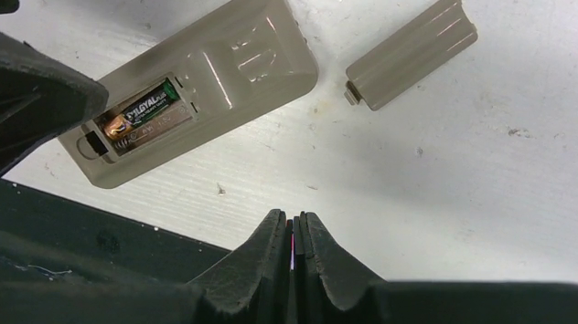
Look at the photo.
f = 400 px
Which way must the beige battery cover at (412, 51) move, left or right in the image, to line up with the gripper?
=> left
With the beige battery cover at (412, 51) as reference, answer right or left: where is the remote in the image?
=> left
